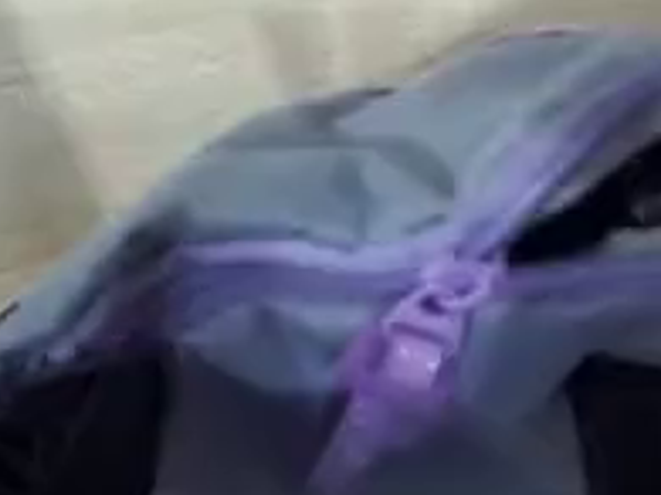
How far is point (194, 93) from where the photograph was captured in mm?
287

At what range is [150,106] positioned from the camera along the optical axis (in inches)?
11.40

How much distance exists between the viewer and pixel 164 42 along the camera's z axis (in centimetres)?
28.8

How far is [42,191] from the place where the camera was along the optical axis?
0.975 feet

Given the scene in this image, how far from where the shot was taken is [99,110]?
29.3 cm
